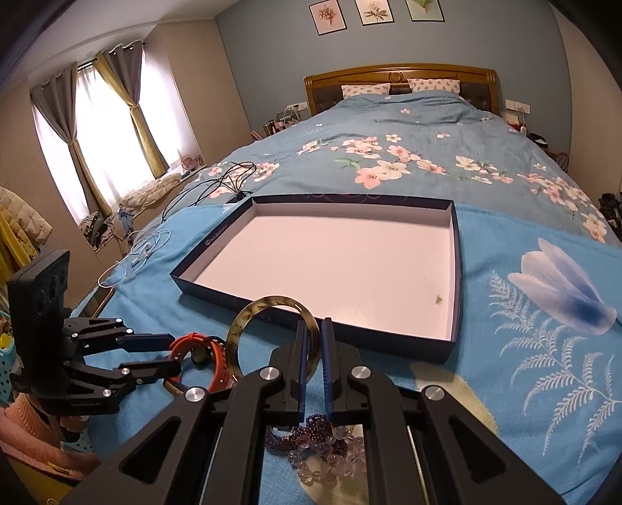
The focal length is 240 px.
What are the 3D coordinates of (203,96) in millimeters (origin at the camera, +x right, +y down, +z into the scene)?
(-1162, -1851, 1858)

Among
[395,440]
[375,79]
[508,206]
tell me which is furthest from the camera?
[375,79]

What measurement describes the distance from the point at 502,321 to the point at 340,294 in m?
0.150

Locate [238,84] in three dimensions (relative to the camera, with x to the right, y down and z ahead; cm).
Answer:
(-88.4, -223.1, 213.7)

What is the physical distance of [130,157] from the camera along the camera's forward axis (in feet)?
5.611

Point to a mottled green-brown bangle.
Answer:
(241, 323)

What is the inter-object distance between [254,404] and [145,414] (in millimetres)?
192

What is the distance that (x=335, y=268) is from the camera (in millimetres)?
242

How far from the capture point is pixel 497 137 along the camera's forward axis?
2.439 ft

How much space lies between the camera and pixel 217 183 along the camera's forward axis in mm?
899

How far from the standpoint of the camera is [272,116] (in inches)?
92.22

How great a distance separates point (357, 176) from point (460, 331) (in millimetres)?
446

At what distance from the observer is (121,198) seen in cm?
173.0

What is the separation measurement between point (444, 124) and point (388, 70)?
0.971 metres

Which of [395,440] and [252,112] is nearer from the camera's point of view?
[395,440]

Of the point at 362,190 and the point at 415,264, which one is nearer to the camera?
the point at 415,264

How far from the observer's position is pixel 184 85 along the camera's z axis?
5.313ft

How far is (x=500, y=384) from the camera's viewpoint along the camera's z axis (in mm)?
114
